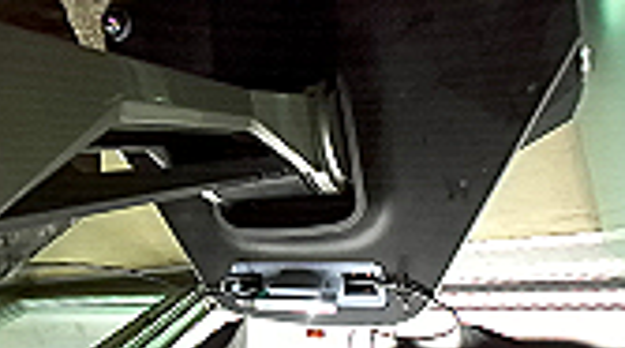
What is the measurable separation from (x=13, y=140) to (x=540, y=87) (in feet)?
1.323

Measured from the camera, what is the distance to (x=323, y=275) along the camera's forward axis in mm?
450

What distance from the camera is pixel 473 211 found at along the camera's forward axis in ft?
1.209

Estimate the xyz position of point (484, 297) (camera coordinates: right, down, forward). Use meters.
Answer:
(0.339, 0.244, 0.667)

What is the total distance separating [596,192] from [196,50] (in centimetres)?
67.0

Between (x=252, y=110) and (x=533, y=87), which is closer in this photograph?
(x=252, y=110)

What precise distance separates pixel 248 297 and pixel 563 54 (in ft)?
1.530

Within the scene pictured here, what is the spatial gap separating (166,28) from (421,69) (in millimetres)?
375

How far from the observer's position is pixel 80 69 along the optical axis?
0.146m

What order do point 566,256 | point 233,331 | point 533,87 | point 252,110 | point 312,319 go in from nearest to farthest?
point 233,331, point 252,110, point 533,87, point 312,319, point 566,256

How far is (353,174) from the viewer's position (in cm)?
38.3

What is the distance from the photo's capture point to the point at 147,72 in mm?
177

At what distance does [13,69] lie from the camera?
12.3cm

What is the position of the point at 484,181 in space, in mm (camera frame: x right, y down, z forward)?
(183, 8, 361)

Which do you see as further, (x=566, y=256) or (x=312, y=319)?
(x=566, y=256)

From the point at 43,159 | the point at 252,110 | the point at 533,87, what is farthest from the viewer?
the point at 533,87

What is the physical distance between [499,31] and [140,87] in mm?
340

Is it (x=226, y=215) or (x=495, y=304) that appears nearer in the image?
(x=226, y=215)

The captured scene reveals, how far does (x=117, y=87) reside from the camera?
16.1cm

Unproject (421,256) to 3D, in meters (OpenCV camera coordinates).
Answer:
(0.127, 0.097, 0.395)

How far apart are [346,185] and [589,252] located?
19.76 inches

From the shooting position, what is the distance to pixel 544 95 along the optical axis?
0.335m

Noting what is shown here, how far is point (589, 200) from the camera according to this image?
56.3cm
